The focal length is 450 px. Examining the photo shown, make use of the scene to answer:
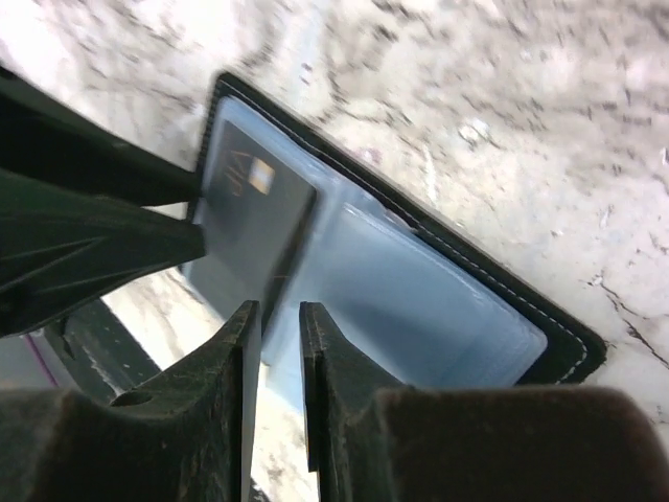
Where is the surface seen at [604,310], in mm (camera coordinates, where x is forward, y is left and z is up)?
(116, -67, -15)

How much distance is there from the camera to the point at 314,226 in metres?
0.156

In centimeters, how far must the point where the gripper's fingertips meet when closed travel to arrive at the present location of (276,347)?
4.5

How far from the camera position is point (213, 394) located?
0.073 meters

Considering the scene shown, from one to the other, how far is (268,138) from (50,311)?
4.01 inches

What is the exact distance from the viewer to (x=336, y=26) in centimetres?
14.1

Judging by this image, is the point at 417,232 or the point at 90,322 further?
the point at 90,322

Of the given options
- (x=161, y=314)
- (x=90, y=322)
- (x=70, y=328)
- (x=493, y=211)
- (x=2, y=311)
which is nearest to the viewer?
(x=493, y=211)

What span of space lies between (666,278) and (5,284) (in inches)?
7.33

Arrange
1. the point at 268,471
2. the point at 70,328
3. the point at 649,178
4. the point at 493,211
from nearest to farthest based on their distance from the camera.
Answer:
the point at 649,178, the point at 493,211, the point at 268,471, the point at 70,328

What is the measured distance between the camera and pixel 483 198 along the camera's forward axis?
0.127 m

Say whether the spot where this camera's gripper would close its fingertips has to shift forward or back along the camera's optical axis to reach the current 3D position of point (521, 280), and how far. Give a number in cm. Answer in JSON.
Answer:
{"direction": "back", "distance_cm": 2.2}

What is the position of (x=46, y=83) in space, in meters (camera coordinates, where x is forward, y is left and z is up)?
(0.277, 0.185, 0.108)

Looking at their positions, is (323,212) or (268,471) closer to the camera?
(323,212)

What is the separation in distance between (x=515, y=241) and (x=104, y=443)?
114 mm

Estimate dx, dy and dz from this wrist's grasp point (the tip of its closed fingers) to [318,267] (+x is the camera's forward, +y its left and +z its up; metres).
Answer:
(0.013, -0.012, 0.014)

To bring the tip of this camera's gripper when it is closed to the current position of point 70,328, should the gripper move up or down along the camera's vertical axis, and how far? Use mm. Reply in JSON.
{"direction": "down", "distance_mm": 45}

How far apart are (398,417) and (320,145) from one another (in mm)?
129

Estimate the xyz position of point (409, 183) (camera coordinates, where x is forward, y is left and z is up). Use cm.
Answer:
(14.0, -2.2, 2.0)

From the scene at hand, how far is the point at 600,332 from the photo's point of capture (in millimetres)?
118

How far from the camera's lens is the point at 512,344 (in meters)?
0.126

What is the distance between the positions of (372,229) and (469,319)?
0.040 metres

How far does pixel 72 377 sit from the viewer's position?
390mm

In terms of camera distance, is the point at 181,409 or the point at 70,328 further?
the point at 70,328

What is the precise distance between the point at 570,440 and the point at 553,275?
98 mm

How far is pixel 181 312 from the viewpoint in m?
0.246

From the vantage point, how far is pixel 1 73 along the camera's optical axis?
0.142 m
